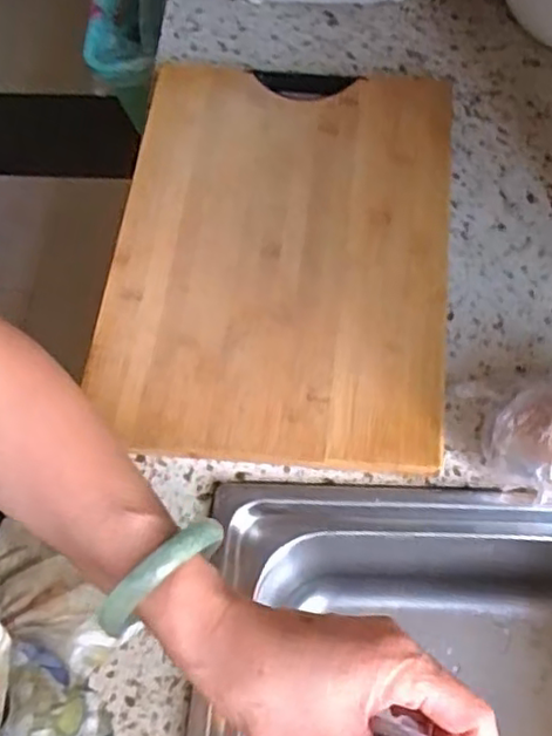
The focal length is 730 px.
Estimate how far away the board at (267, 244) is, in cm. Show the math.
Opposite edges: (252, 74), (252, 464)
Physical size ≈ 34.7 cm
Apparent size = 464 - 74 = 390 px
Distance from the camera = focal length × physical size / apparent size = 730 × 34.7 / 390 = 65.0 cm
